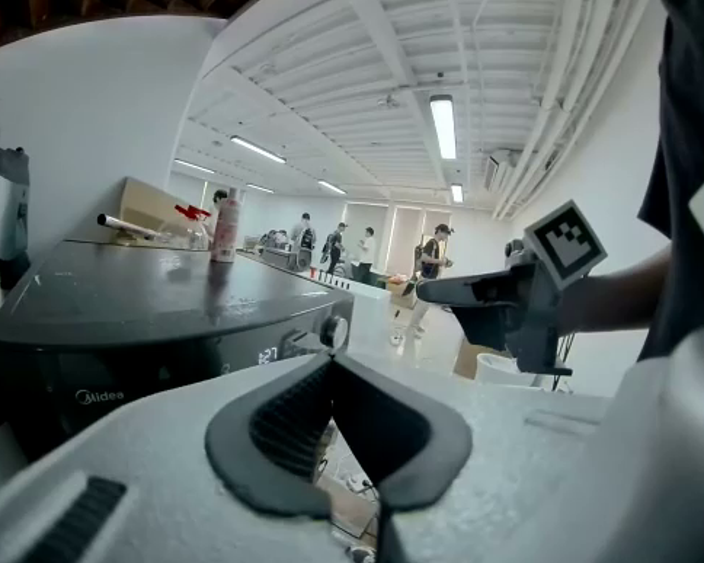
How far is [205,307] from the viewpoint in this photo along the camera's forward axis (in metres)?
0.268

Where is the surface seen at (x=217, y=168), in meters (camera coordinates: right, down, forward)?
(-2.975, -2.464, 3.924)

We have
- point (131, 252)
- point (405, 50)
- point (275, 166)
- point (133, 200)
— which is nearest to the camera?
point (131, 252)

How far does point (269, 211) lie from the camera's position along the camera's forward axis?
4.565 metres

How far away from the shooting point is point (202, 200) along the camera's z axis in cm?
417.7

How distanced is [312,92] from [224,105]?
1387 millimetres

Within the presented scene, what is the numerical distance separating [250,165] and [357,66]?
3.421 meters

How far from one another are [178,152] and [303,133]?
323.8 cm

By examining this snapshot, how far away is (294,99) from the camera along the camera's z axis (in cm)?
214.6

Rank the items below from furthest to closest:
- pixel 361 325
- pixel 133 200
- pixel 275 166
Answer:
pixel 275 166 > pixel 361 325 > pixel 133 200

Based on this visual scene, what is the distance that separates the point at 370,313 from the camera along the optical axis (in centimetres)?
302.8

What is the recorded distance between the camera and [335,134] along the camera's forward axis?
9.839 feet

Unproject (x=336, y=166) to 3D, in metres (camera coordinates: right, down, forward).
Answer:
(-0.287, -2.350, 4.102)

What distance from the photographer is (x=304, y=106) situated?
2.289 m

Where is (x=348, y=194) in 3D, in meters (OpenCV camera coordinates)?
(-0.061, -1.900, 4.540)

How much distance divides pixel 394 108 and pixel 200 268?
2787 mm

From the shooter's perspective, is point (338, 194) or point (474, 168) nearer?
point (474, 168)

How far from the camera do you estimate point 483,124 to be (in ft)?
6.510

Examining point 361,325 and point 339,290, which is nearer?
point 339,290

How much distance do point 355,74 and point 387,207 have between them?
10.080 feet

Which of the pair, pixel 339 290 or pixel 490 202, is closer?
pixel 339 290

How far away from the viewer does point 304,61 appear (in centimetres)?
148.5

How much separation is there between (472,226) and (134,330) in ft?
18.025
